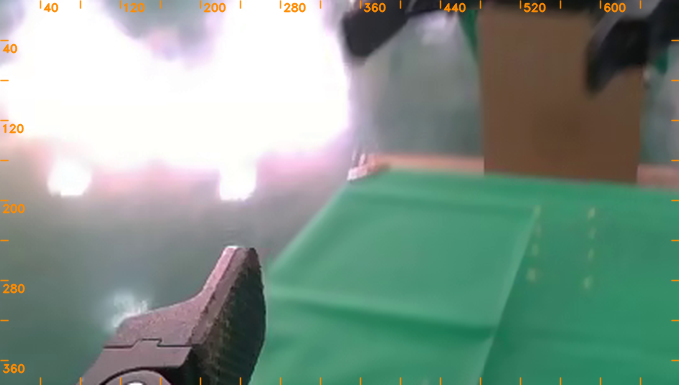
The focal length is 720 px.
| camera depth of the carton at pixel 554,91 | 5.5 feet |
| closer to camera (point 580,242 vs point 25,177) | Point 580,242 |
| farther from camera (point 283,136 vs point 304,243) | Point 283,136 |
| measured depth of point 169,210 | 8.1 feet |
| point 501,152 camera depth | 5.9 feet |
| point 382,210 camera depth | 3.5 feet |
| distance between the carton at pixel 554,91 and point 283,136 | 4.6 feet |
